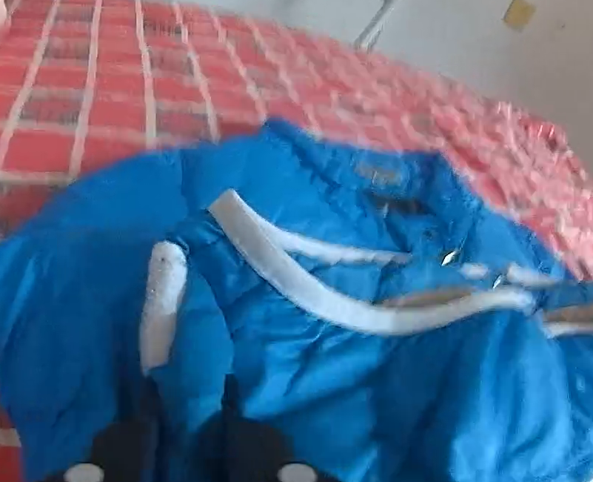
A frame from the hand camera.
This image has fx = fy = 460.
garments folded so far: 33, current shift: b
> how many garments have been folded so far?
33 garments
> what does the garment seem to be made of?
it seems to be made of a thin, slightly shiny synthetic fabric like nylon.
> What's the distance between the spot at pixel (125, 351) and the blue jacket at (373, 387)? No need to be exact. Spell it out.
Nine centimetres.
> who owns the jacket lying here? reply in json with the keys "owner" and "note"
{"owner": null, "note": "can't tell who owns it from a photo"}
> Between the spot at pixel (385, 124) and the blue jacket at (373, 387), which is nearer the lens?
The blue jacket at (373, 387).
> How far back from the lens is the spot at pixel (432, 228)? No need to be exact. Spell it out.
Thirty-three centimetres.
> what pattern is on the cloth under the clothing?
checked, with pale lines
